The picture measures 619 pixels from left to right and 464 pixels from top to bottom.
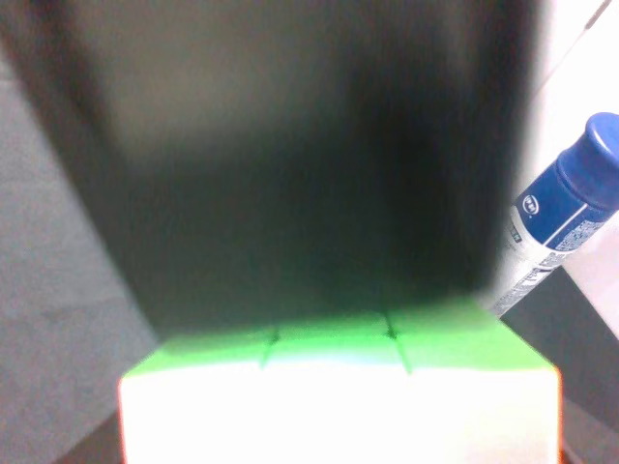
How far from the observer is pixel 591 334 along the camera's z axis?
0.46 meters

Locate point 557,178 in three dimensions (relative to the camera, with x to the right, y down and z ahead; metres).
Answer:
(0.134, -0.030, 0.325)

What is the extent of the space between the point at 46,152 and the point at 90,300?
0.12 metres

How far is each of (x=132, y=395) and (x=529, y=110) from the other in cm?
45.5

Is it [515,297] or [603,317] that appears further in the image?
[603,317]

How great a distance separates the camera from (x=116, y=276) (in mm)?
360

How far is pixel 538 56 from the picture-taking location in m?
0.45

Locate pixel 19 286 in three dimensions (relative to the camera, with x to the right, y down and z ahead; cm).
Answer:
(-16.7, 3.1, 34.1)

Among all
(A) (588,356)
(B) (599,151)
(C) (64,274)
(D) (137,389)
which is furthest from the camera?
(A) (588,356)

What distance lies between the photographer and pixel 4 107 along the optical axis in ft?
1.34

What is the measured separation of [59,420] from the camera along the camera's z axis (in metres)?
0.31

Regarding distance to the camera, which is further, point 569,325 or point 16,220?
point 569,325

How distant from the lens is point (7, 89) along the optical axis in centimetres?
41.9

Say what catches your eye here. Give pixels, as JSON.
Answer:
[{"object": "cube", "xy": [338, 387]}]

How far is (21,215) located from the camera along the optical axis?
1.205 feet

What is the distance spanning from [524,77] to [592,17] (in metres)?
0.06

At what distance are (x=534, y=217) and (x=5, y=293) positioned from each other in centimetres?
30.3

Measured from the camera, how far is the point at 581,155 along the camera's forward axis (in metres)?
0.31
